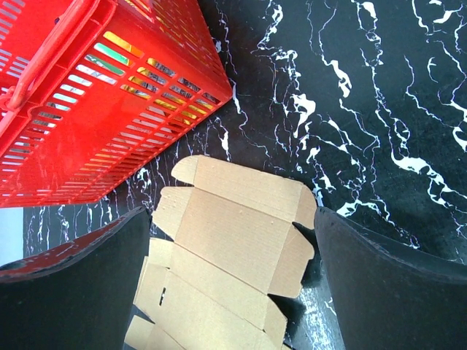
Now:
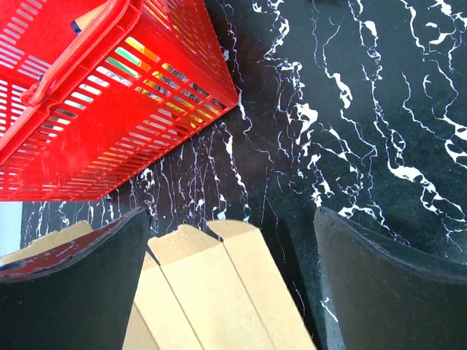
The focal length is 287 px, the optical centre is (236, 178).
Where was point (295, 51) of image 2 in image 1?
[290, 38]
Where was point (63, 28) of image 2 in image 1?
[48, 26]
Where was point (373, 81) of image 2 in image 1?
[374, 66]
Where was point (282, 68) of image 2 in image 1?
[277, 58]
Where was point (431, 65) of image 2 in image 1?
[436, 47]
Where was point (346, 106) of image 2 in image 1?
[345, 95]
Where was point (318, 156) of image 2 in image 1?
[317, 149]
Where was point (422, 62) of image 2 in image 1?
[425, 43]
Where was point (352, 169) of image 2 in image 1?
[353, 162]
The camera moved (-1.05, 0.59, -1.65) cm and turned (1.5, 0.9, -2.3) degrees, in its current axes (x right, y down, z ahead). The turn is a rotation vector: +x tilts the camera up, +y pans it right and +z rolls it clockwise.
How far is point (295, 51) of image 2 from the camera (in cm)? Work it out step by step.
In image 1: (290, 38)
Lens distortion: small
With the camera's turn undone = (290, 38) rotated by (-1.5, -0.9, 2.3) degrees = (290, 50)
Shift in x = 290 − 295 = -5 px, too small to triangulate
Estimated depth ≈ 40.6 cm
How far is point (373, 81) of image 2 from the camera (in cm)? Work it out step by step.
In image 1: (374, 66)
Lens distortion: small
With the camera's turn undone = (374, 66) rotated by (-1.5, -0.9, 2.3) degrees = (371, 81)
Shift in x = 371 − 373 = -2 px, too small to triangulate
Estimated depth ≈ 33.9 cm
